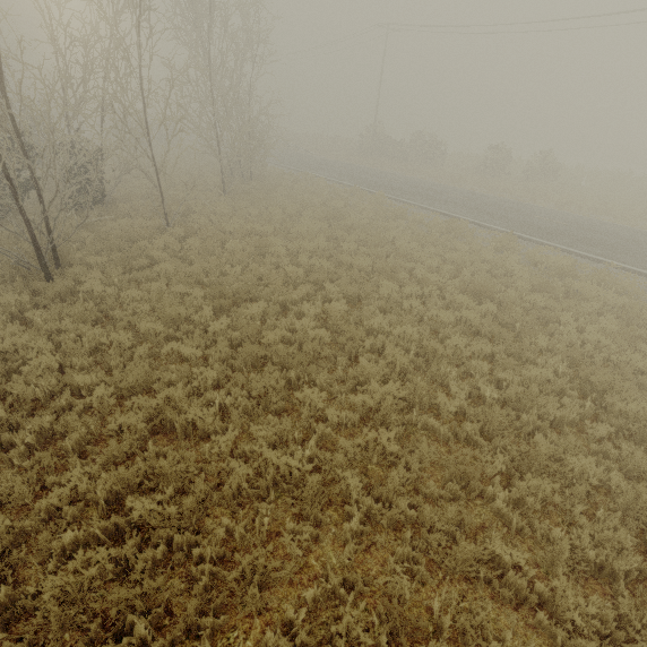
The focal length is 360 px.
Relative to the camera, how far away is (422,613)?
4.15 m

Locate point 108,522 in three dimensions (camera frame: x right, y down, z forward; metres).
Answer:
(-2.67, 2.45, 4.60)

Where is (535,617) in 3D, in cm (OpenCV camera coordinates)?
(239, 330, 417)

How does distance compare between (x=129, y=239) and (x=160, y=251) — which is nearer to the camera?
(x=160, y=251)

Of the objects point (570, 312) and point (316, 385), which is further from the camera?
point (570, 312)

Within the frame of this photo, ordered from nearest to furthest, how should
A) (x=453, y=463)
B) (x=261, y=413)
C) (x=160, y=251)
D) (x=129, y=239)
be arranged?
(x=453, y=463)
(x=261, y=413)
(x=160, y=251)
(x=129, y=239)

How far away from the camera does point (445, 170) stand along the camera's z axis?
3327 cm

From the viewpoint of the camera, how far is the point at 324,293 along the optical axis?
10320mm

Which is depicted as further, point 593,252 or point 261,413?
point 593,252

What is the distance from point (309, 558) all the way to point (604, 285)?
12539 millimetres

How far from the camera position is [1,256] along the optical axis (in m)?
11.0

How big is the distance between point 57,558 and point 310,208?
1547 centimetres

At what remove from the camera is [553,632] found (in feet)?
12.9

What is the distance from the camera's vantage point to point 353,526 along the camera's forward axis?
468cm

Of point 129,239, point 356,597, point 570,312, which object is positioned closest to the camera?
point 356,597

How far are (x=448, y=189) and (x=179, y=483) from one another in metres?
24.9

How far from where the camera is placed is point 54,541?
14.1 feet

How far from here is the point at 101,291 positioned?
9.19 m

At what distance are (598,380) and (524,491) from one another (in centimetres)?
344

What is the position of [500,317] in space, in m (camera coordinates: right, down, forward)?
(4.63, -0.19, 9.42)

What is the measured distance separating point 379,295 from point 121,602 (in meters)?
8.21

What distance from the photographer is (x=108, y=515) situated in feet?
16.1
